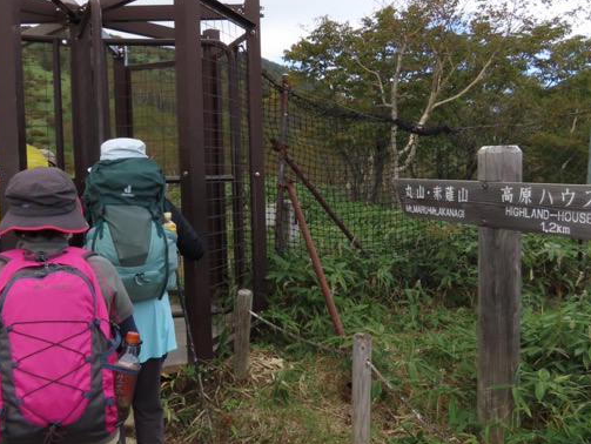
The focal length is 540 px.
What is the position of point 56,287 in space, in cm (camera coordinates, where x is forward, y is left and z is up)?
(163, 73, -20)

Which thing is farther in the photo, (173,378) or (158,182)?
(173,378)

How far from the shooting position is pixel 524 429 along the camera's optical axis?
3.11m

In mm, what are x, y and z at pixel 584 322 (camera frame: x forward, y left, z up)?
(3574, -1846, -642)

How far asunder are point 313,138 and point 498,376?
3.70 meters

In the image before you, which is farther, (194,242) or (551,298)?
(551,298)

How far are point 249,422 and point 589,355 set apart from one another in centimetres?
205

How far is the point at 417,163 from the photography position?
7.01 meters

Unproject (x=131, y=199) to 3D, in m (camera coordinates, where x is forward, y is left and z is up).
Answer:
(2.45, 0.76, 0.11)

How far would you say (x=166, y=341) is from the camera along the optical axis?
2565 millimetres

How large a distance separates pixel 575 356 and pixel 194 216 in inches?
99.4

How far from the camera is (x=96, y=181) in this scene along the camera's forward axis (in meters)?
2.44

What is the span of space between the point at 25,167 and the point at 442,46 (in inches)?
558

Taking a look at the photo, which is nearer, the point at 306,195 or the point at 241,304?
the point at 241,304

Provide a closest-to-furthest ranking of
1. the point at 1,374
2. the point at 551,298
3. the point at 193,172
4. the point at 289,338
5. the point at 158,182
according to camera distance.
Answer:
the point at 1,374
the point at 158,182
the point at 193,172
the point at 289,338
the point at 551,298

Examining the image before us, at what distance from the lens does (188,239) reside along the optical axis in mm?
2894

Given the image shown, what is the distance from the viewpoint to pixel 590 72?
16403 mm

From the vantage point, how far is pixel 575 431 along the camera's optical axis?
2876mm

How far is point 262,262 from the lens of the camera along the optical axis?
15.0 feet

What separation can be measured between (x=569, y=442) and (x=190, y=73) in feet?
10.1

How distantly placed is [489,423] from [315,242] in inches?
112

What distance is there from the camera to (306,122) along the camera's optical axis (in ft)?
19.3

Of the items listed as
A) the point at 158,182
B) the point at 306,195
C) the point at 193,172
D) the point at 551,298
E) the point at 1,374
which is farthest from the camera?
the point at 306,195
